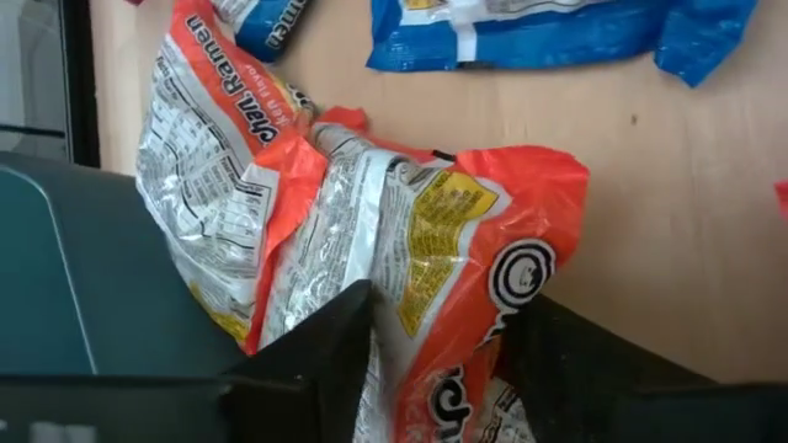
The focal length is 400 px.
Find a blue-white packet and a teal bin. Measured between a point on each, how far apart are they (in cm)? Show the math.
Blue-white packet: at (434, 35), depth ≈ 14.0 cm
Teal bin: at (102, 315), depth ≈ 15.0 cm
Offset across the image ≈ 16.1 cm
Depth offset = 15.0 - 14.0 = 1.0 cm
Total distance = √(offset across the image² + depth offset²) = √(16.1² + 1.0²) = 16.1 cm
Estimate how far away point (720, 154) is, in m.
0.098
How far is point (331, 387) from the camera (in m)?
0.065
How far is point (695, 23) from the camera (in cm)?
9.3
